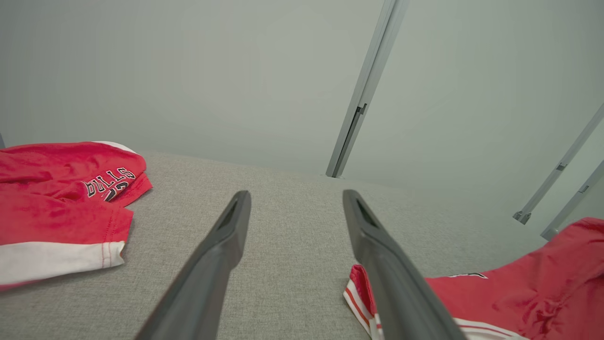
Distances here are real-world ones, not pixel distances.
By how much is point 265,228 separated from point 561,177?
1.435 meters

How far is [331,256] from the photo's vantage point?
27.0 cm

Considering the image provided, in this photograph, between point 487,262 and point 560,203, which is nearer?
point 487,262

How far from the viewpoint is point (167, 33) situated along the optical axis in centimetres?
53.5

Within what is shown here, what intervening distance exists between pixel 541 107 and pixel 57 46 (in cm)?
151.4

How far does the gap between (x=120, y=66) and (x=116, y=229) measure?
0.539 m

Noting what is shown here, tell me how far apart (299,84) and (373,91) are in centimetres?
23.7

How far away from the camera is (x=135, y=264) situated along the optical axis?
20.4 cm

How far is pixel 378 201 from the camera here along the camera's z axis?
0.432m

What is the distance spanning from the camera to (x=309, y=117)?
27.72 inches

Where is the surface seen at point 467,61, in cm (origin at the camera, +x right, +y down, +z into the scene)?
(52.2, -37.8, 70.6)

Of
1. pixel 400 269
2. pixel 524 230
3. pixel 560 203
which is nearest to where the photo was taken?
pixel 400 269

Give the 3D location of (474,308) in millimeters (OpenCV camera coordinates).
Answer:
(187, 138, 243)

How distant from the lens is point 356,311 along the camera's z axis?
0.700 feet

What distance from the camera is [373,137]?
78.8 cm

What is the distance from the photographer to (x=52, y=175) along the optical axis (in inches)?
10.09

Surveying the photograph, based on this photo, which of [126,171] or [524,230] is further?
[524,230]

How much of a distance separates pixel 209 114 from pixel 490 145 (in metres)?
1.019

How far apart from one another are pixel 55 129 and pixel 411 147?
1080mm

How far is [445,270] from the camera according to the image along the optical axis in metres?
0.299

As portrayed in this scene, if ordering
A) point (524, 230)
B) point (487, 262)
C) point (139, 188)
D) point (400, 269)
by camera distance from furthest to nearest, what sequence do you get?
point (524, 230) → point (487, 262) → point (139, 188) → point (400, 269)

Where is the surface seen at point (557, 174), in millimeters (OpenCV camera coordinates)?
(1183, -29, 1011)

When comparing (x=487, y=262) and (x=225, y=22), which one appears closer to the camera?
(x=487, y=262)
